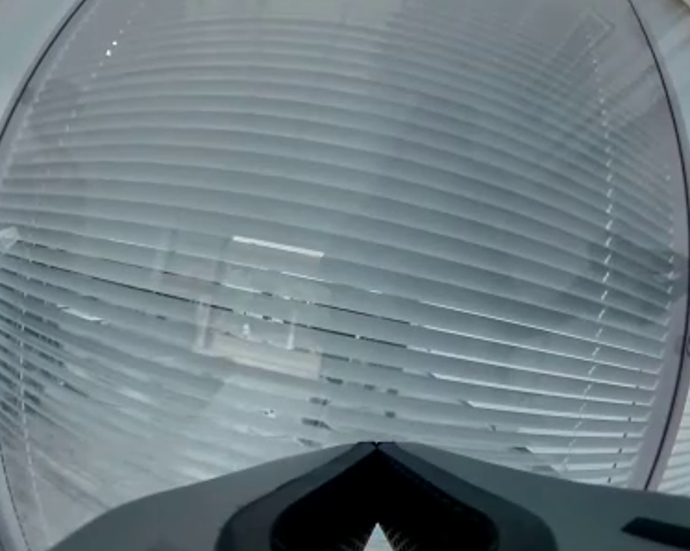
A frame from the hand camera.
How far is the spot at (574, 420) from me, looking through this camera?
A: 13.1 inches
B: 19.5 inches
C: 8.8 inches
C: 8.8 inches

Estimate the distance from the camera to the spot at (197, 383).
A: 15.6 inches
B: 9.0 inches
C: 5.2 inches
B: 9.0 inches

If I'm looking through this camera, how far away is the spot at (531, 176)?
A: 10.0 inches
B: 4.6 inches
C: 6.8 inches
A: 10.0 inches

Can you estimate how far the spot at (389, 317) is from the spot at (370, 313)?
0.6 inches

